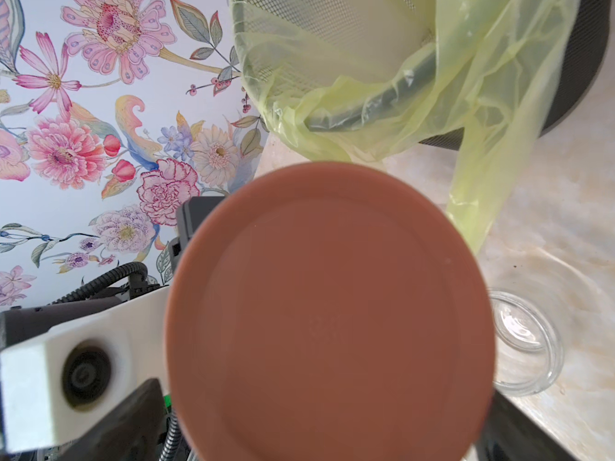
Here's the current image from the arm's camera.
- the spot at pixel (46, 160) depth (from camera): 525 millimetres
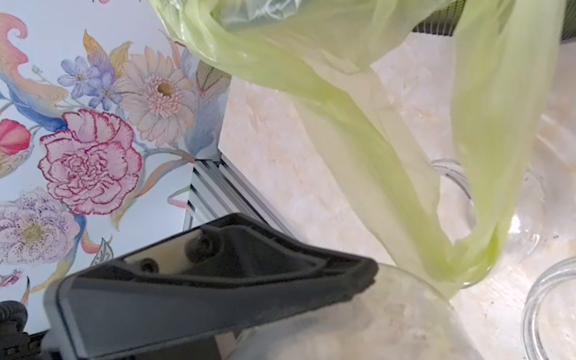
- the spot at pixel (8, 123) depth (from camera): 620 millimetres
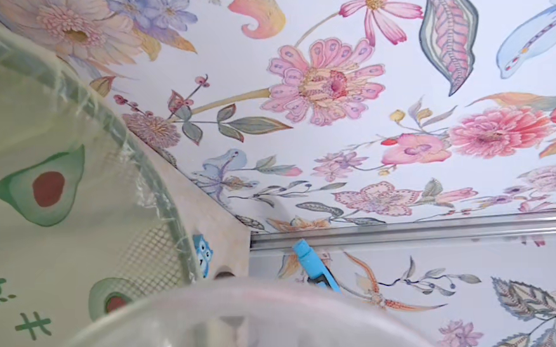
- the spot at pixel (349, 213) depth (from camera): 876 millimetres
